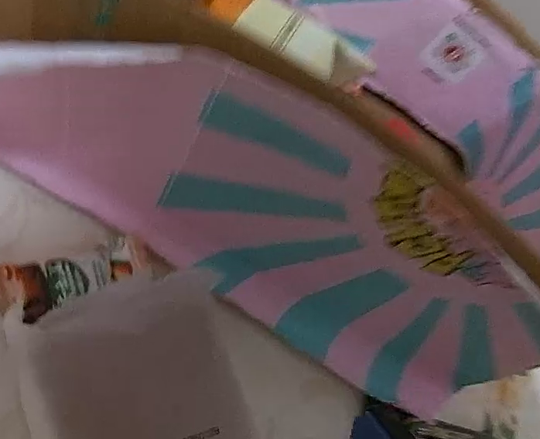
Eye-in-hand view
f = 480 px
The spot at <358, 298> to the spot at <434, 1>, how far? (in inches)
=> 6.5 in
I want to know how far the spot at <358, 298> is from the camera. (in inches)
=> 6.3 in
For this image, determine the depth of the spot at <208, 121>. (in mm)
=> 121 mm
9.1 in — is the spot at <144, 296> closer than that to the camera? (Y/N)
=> Y
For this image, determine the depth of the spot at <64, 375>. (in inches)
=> 4.6 in
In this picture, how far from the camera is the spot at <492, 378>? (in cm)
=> 16.8 cm
